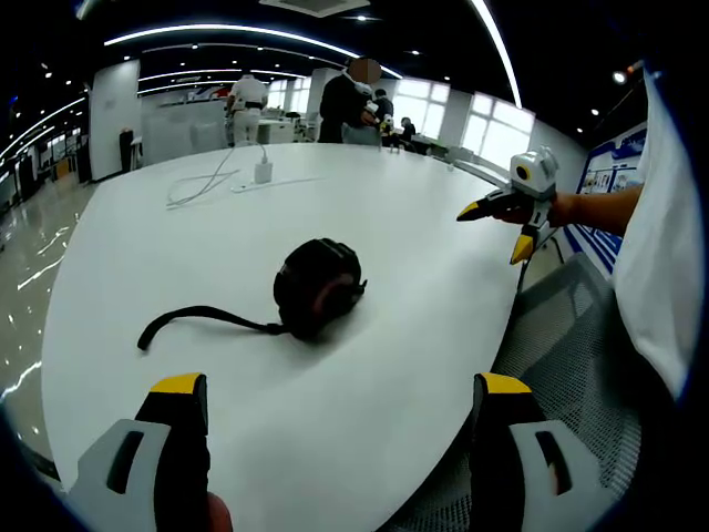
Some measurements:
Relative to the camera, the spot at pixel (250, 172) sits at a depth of 61.1 cm.
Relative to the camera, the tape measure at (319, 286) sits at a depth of 18.9 cm.
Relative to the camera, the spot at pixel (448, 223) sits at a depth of 54.9 cm.
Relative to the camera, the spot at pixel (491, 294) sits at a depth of 34.2 cm.
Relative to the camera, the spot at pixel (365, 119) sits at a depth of 134.9 cm.
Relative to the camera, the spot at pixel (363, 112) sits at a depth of 133.4 cm.
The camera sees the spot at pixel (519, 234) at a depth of 64.9 cm.
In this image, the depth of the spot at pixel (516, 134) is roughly 348.5 cm.
